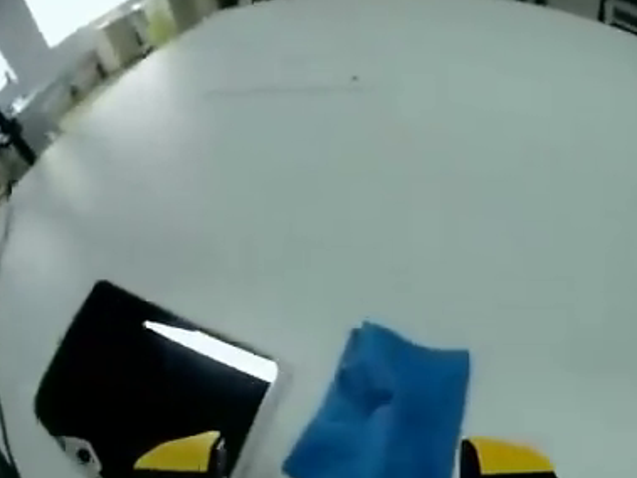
Please tell me the depth of the point at (x=26, y=308) as seen from the camera. A rough figure will do. Answer in a sentence.
Answer:
That's 33 cm.
Depth check: which is nearer the camera, the point at (x=493, y=108) or the point at (x=209, y=101)? Tell me briefly.
Answer:
Looks like the point at (x=493, y=108).
Between the point at (x=397, y=355) and the point at (x=493, y=108), what's the distance? A rough figure will do. Tell me briefly.
Answer:
Close to 31 cm.
